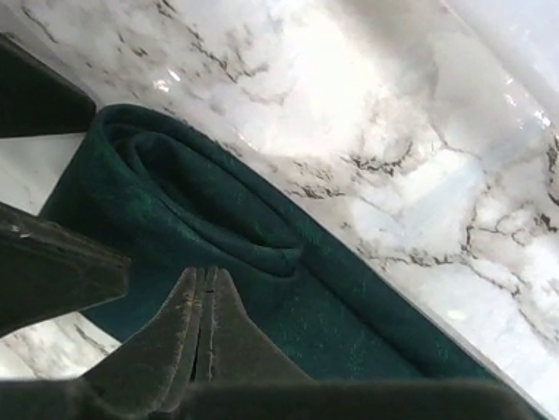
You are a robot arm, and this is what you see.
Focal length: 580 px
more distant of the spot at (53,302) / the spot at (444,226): the spot at (444,226)
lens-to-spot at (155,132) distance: 18.3 centimetres
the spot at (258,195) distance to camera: 18.9 centimetres
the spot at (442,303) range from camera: 19.4 centimetres
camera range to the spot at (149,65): 18.9 centimetres
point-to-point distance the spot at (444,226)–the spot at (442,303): 2.7 centimetres
